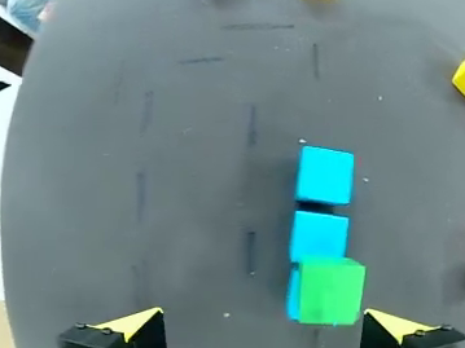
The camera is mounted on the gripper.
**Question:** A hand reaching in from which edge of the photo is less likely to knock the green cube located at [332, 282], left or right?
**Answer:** left

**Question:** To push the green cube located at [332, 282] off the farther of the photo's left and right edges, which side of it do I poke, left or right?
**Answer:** right

